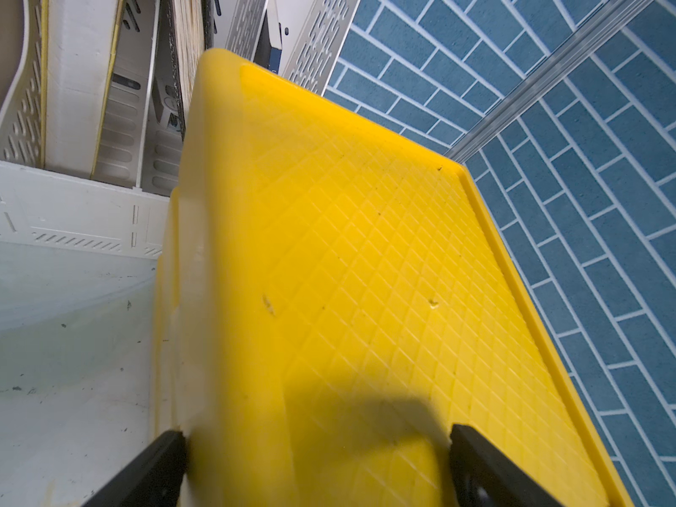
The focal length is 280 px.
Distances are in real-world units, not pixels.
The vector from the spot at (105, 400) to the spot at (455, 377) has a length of 256 mm.
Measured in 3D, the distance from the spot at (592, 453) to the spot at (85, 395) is 321 mm.
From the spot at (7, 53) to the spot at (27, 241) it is 130 mm.
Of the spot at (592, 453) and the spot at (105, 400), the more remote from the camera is the spot at (105, 400).
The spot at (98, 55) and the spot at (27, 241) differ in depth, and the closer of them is the spot at (98, 55).
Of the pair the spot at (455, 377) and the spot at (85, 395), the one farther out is the spot at (85, 395).
